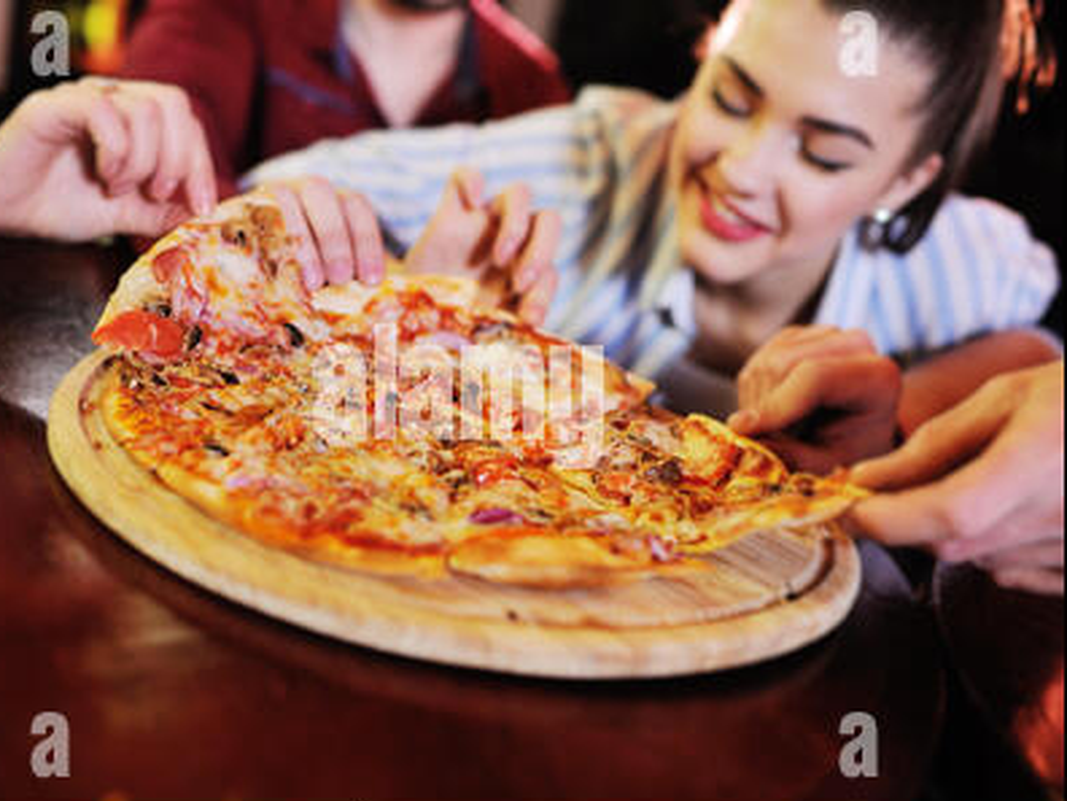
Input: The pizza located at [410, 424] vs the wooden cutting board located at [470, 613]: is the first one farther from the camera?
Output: yes
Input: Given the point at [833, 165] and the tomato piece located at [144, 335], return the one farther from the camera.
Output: point at [833, 165]
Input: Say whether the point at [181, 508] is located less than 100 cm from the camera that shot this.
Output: yes
